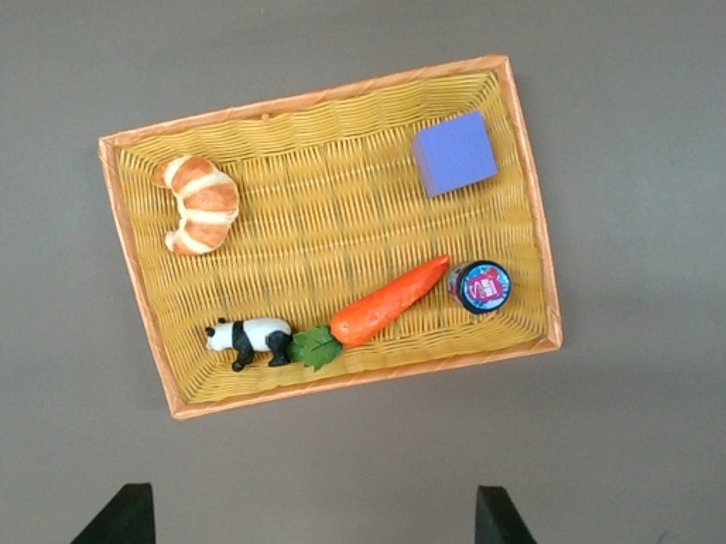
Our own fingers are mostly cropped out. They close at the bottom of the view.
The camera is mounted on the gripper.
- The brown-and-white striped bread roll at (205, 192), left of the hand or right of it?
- Left.
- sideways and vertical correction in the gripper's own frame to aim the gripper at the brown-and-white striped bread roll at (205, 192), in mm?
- Left 131 millimeters, up 145 millimeters.
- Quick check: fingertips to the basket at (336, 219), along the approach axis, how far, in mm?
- Approx. 430 millimeters.
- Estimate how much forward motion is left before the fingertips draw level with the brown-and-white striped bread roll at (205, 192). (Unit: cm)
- Approx. 38.5 centimeters.
